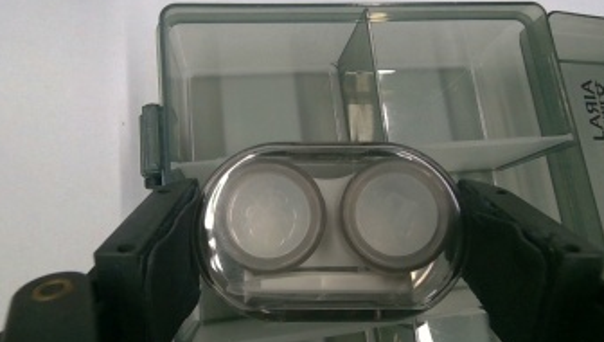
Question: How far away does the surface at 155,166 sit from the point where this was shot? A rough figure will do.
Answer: 11 cm.

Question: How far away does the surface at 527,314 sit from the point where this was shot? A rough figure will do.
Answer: 7 cm.

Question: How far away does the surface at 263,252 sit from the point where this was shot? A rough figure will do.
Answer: 8 cm.

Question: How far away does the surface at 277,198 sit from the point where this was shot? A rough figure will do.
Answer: 8 cm.

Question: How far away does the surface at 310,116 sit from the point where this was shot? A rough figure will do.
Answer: 16 cm.

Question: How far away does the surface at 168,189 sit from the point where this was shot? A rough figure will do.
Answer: 9 cm.

